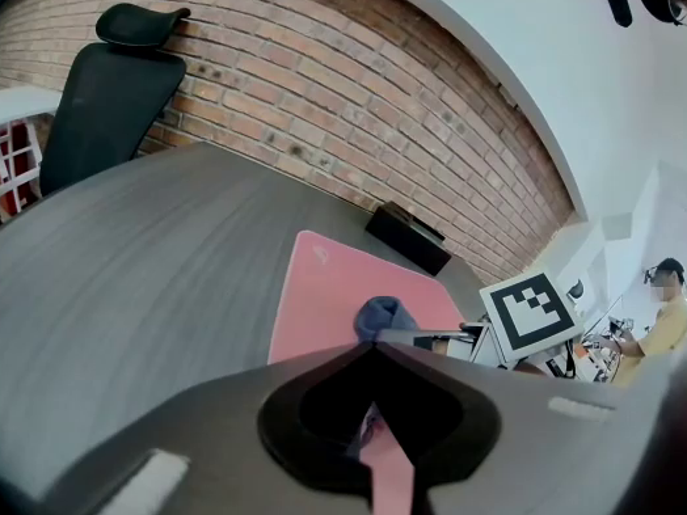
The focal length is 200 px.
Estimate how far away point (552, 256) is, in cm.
103.2
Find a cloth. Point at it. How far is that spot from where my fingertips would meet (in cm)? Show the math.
Where the fingertips would meet: at (385, 339), depth: about 11.0 cm
Cloth: at (379, 313), depth: about 23.5 cm
Forward = object depth - fingertip depth = 23.5 - 11.0 = 12.5 cm
Right of the fingertips: about 0.2 cm
Down from the fingertips: about 2.7 cm
Straight-line distance = sqrt(forward^2 + right^2 + down^2) = sqrt(12.5^2 + 0.2^2 + 2.7^2) = 12.8 cm
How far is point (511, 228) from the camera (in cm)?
92.9
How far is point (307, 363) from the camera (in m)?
0.075
